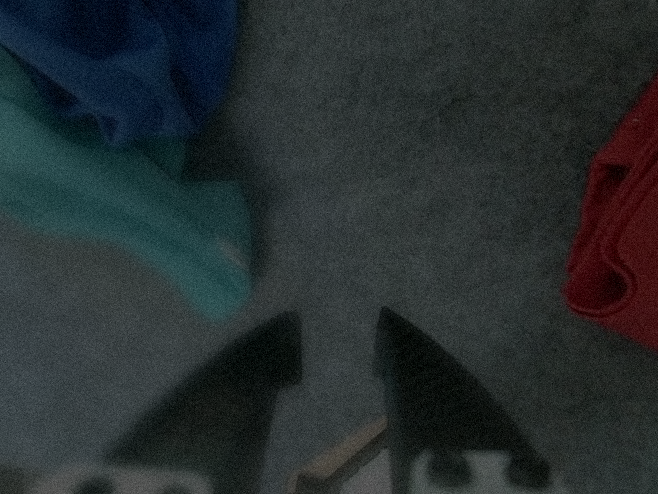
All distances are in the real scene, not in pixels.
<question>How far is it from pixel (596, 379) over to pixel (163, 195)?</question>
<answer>215 mm</answer>
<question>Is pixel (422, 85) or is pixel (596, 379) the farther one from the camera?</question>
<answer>pixel (596, 379)</answer>
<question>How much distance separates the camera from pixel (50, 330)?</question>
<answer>230 mm</answer>
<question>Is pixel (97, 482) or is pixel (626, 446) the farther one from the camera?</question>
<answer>pixel (626, 446)</answer>
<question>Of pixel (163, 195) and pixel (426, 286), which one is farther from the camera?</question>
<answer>pixel (426, 286)</answer>
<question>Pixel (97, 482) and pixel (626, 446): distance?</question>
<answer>262 mm</answer>
